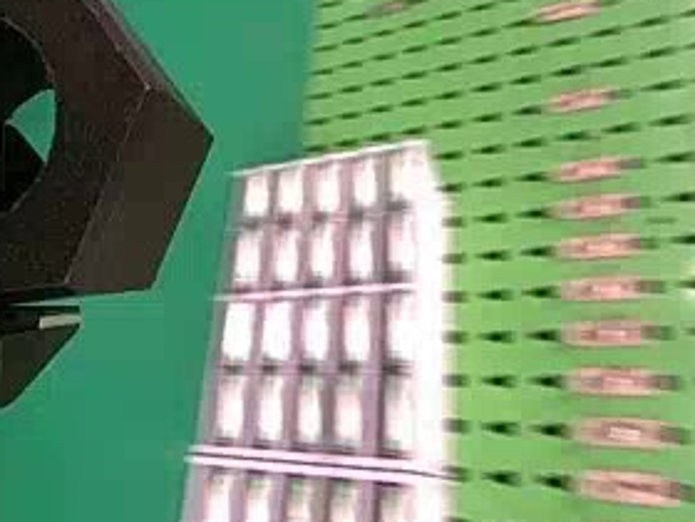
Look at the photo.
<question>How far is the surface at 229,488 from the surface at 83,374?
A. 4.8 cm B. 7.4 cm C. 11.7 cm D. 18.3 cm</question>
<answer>D</answer>
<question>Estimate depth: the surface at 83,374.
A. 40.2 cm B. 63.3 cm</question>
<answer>A</answer>
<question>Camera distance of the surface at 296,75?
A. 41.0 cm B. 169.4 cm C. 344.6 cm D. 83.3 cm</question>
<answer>D</answer>
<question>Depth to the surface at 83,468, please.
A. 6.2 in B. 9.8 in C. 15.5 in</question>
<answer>C</answer>
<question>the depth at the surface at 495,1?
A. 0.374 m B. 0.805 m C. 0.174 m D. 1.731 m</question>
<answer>B</answer>
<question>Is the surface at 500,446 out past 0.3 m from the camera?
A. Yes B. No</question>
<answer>A</answer>
